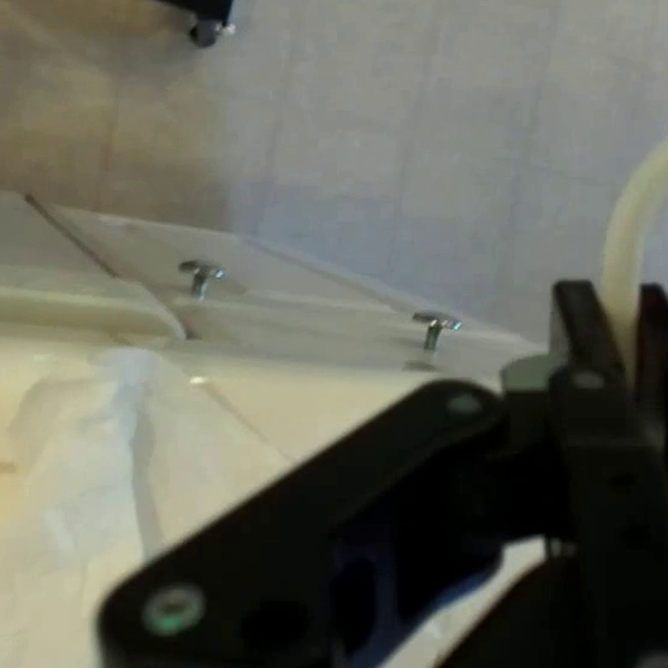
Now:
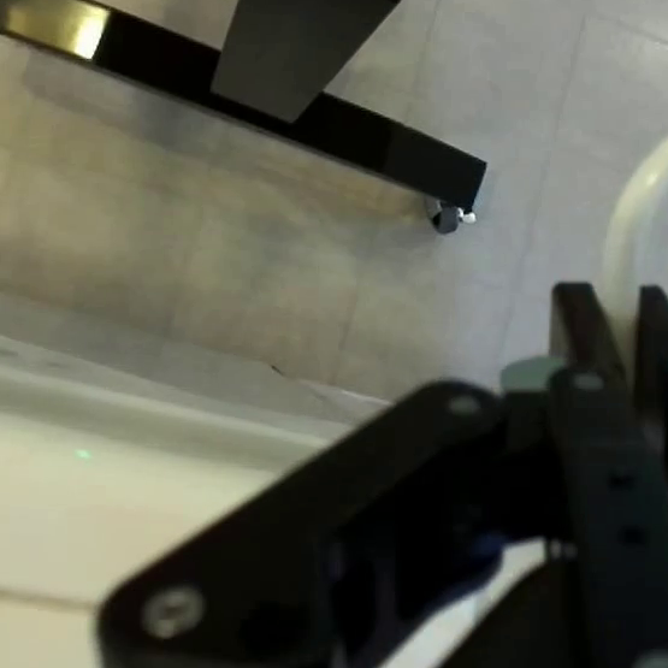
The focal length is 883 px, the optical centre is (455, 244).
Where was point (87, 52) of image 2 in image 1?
out of view
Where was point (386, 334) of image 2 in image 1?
[152, 153]
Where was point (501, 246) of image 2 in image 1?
[265, 58]
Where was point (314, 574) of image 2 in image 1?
on the gripper
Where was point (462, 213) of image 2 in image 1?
[220, 26]
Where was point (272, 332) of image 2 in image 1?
[26, 158]
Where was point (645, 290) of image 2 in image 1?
on the gripper
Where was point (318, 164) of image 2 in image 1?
out of view
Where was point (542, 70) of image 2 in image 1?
out of view
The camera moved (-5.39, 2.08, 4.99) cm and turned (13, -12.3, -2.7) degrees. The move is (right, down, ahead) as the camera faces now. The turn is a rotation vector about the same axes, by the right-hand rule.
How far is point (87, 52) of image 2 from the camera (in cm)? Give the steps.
Match in image 1: out of view, so can't triangulate
Estimated depth ≈ 104.4 cm
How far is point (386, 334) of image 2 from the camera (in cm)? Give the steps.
Match in image 1: (152, 153)
Lens distortion: small
Corrected for the turn = (152, 153) rotated by (-13, 12.3, 2.7) degrees = (352, 345)
Shift in x = 352 − 386 = -34 px
Pixels from centre = 352 − 455 = -103 px
Depth = (focal length × move right − pixels from centre × move ahead) / shift = (883 × (-5.39) − (-103) × 4.99) / (-34) = (-4759.37 − (-513.97)) / (-34) = -4245.4 / (-34) = 124.9 cm
